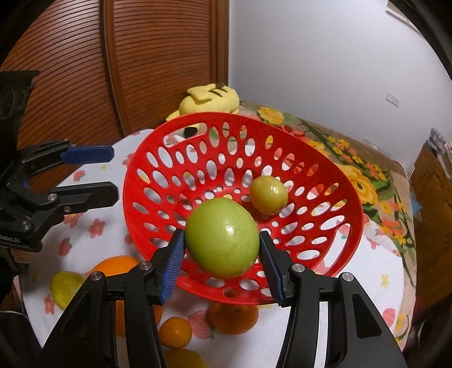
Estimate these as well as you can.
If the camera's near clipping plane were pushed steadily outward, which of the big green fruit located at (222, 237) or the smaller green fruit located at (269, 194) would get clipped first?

the big green fruit

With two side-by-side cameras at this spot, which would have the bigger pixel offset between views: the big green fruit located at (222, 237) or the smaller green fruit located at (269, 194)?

the big green fruit

